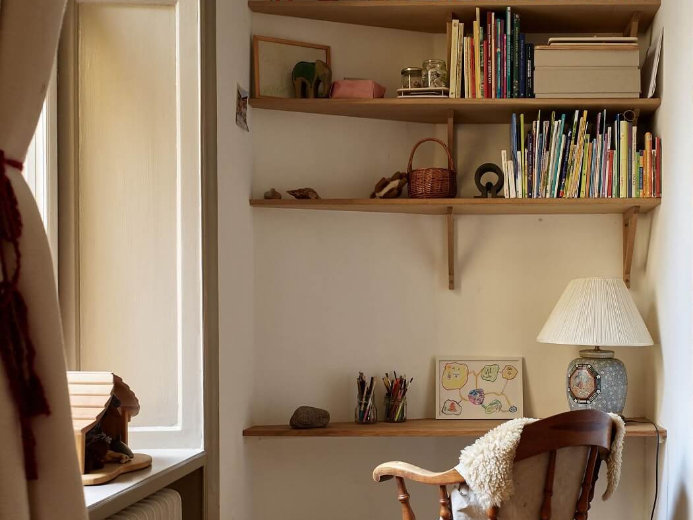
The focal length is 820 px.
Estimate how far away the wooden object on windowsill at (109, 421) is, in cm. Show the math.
Opposite edges: (88, 371), (109, 483)
Actual size ~ 27.6 cm
Size in the image = sqrt((109 - 88)**2 + (483 - 371)**2) = 114 px
Depth = focal length * actual size / size in the image = 820 * 27.6 / 114 = 198.5 cm
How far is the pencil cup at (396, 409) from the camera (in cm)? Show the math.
Opposite edges: (395, 396), (395, 423)
Actual size ~ 10.2 cm
Size in the image = 423 - 396 = 27 px
Depth = focal length * actual size / size in the image = 820 * 10.2 / 27 = 309.8 cm
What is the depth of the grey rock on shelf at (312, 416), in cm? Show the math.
Opposite edges: (289, 417), (330, 417)
Actual size ~ 14.2 cm
Size in the image = 330 - 289 = 41 px
Depth = focal length * actual size / size in the image = 820 * 14.2 / 41 = 284.0 cm
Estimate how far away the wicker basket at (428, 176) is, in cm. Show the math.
Opposite edges: (432, 136), (432, 199)
Actual size ~ 22.7 cm
Size in the image = 199 - 136 = 63 px
Depth = focal length * actual size / size in the image = 820 * 22.7 / 63 = 295.5 cm
